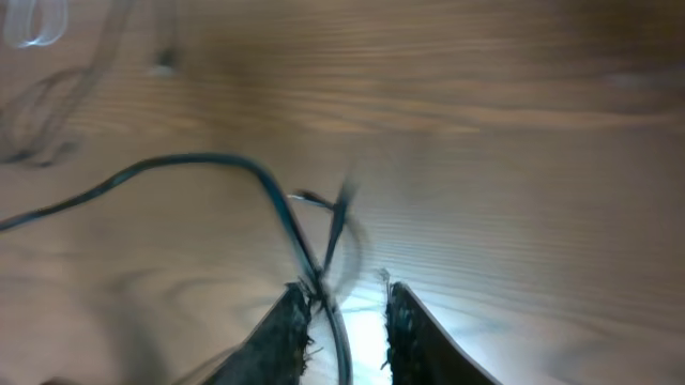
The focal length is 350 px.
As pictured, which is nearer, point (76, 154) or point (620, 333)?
point (620, 333)

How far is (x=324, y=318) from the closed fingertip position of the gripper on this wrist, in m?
0.308

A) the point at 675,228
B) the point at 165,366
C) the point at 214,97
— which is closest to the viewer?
the point at 675,228

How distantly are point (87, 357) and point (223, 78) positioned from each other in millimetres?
458

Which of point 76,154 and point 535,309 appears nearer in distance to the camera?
point 535,309

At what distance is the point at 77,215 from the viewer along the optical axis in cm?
51.6

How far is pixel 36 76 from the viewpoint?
54.6 centimetres

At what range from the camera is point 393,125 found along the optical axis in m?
0.358

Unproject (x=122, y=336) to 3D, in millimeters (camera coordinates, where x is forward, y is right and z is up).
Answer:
(487, -307, -206)

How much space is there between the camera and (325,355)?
1.258ft

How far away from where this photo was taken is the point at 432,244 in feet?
1.132

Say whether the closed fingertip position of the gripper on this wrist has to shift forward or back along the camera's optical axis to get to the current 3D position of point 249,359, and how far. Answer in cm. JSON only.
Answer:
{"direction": "back", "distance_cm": 3.6}

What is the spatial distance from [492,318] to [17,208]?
2.355 ft

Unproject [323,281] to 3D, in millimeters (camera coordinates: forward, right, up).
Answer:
(384, -17, -101)

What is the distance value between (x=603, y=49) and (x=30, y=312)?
0.831 meters

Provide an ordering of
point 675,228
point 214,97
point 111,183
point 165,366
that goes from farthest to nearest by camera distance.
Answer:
point 111,183 → point 165,366 → point 214,97 → point 675,228

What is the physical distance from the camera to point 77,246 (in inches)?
20.31

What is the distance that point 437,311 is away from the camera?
13.52 inches

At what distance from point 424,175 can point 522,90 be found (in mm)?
118

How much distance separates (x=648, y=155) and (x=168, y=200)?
513 millimetres

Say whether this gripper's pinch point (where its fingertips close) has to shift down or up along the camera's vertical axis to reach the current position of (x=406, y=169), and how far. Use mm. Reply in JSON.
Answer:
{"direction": "up", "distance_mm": 56}

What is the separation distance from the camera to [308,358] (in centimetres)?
39.0

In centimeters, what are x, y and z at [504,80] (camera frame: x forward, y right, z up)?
(32.3, 15.5, 10.3)

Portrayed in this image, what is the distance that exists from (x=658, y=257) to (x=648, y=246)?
11 millimetres

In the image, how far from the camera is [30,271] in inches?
21.74

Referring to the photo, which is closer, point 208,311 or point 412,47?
point 412,47

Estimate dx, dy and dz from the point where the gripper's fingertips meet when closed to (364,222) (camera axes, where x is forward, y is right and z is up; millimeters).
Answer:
(273, 27, 1)
